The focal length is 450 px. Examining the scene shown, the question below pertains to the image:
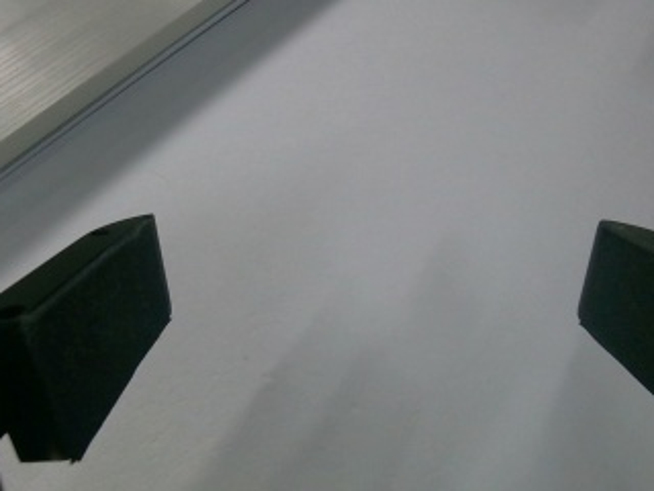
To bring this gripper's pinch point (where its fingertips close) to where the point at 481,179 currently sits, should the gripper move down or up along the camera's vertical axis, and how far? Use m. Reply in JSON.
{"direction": "up", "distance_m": 0.029}

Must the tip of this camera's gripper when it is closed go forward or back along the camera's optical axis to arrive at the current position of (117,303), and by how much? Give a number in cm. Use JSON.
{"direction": "back", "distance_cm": 3.5}

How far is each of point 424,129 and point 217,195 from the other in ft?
0.300

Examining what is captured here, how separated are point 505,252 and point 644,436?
0.224ft

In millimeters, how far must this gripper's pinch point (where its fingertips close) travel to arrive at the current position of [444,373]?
51

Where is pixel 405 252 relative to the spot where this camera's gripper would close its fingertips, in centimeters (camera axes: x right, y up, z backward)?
(1.4, -0.1, -4.9)

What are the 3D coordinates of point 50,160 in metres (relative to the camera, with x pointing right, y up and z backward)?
(-0.120, 0.037, -0.195)

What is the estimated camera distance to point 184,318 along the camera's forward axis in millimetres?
153

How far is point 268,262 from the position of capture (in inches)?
6.38

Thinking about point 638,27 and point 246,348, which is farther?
point 638,27

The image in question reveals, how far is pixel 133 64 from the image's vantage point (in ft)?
0.689

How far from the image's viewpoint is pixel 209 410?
5.38 inches

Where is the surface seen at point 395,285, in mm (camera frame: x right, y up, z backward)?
(24, -14, -154)

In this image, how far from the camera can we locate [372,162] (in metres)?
0.183

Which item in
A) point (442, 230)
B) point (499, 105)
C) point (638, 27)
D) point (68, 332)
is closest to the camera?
point (68, 332)

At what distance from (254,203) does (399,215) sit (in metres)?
0.057

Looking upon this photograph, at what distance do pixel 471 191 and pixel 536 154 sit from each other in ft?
0.114

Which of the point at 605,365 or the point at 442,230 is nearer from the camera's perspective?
the point at 605,365

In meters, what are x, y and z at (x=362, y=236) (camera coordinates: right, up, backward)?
(0.013, 0.003, -0.165)

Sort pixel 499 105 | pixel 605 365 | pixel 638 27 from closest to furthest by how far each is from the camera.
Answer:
pixel 605 365, pixel 499 105, pixel 638 27

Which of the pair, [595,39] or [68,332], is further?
[595,39]

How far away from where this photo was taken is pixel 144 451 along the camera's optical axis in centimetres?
13.2

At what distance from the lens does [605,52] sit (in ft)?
0.687

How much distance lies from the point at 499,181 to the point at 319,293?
0.085 meters

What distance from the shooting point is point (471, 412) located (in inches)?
5.13

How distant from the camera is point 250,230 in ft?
0.557
